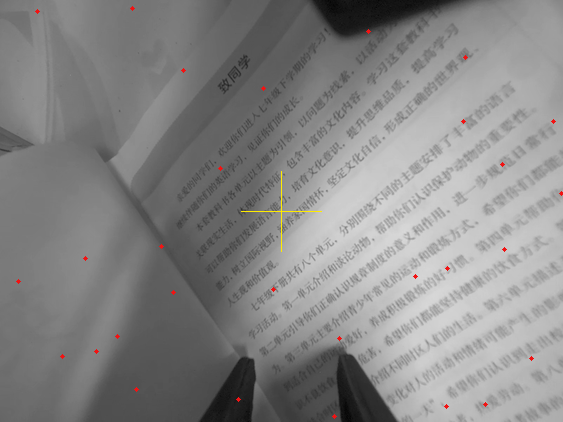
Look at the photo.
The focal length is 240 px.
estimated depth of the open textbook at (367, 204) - 9 centimeters
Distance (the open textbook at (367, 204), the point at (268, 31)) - 8 centimeters
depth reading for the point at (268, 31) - 11 centimeters
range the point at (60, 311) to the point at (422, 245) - 13 centimeters
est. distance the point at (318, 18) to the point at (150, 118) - 9 centimeters
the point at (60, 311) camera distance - 9 centimeters
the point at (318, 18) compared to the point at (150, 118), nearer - The point at (318, 18)
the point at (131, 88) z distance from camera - 13 centimeters
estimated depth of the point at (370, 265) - 9 centimeters
